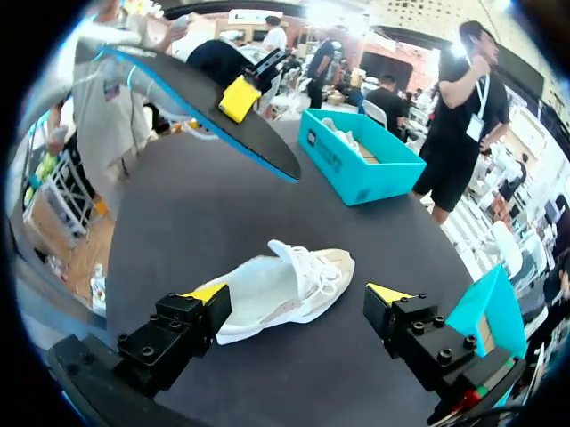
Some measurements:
Query: Find how much deeper point (159, 261) is than the shoe at (267, 294) in this image.
Result: 0.05 m
Query: How distant is the insole at (210, 102) from the shoe at (267, 294)?
Result: 0.24 m
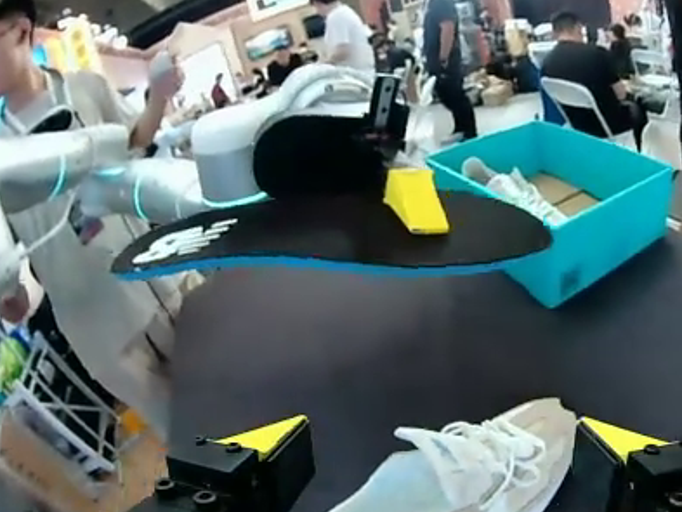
Query: Find how much deeper point (667, 351) is than point (459, 269) in this image.
Result: 0.16 m
Query: How distant is point (375, 143) from point (471, 403)?
Result: 0.32 m
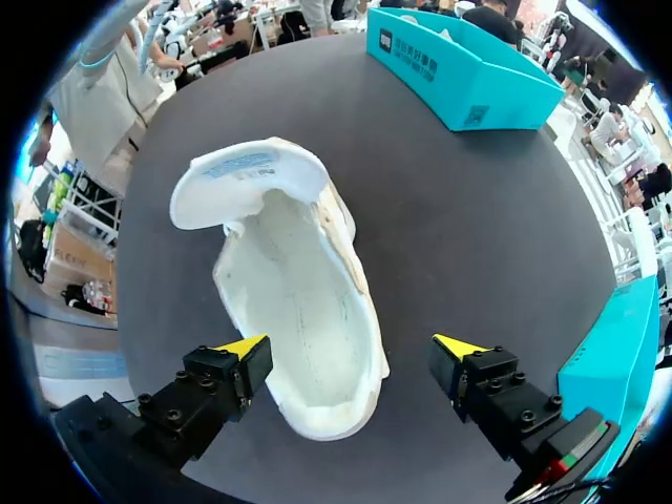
Query: Find how much deeper the dark table at (452, 211) is than point (448, 372) in this image.
Result: 0.16 m
Query: How distant is point (448, 372) from the dark table at (452, 211)?
Result: 0.21 m
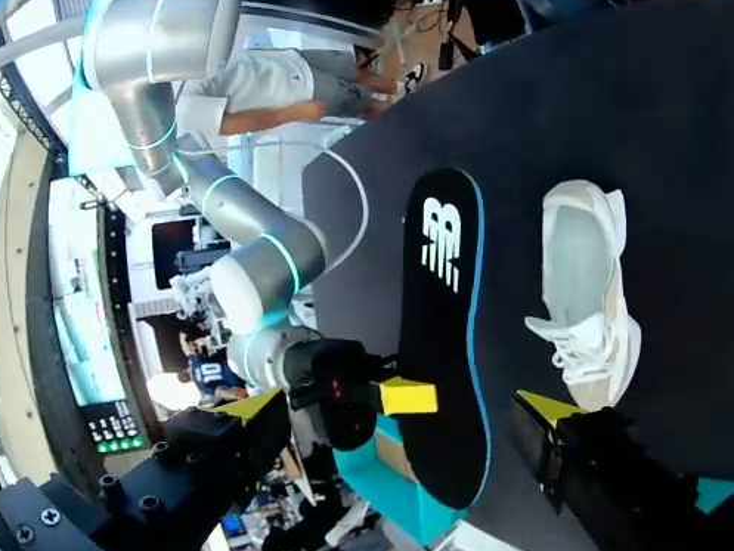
Query: Find how much deeper point (169, 219) is than point (585, 331) in this image.
Result: 5.01 m
Query: How distant is the insole at (448, 315) from point (519, 352)?
Result: 0.32 m
